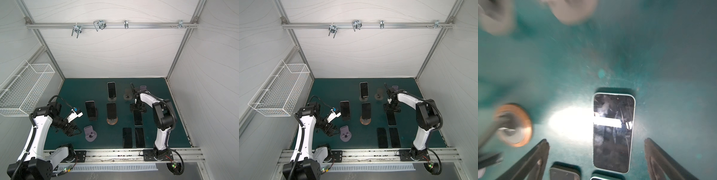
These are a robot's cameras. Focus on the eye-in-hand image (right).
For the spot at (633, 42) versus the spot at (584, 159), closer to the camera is the spot at (633, 42).
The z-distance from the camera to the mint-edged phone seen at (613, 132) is 18.9 cm.
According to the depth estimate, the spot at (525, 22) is 18.0 cm from the camera.
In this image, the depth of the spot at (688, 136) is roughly 17.3 cm.
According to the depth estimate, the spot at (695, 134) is 17.1 cm from the camera.
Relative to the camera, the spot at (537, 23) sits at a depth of 17.6 cm.
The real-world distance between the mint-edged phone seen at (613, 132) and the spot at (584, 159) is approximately 8.9 cm.
